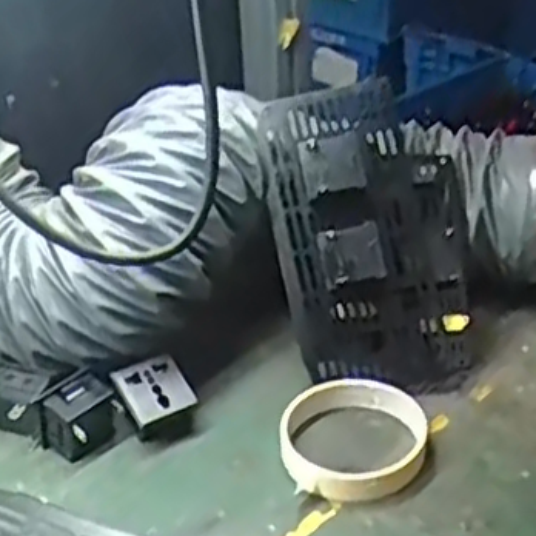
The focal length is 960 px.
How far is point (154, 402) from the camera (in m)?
0.560
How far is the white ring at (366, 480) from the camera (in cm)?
55.5
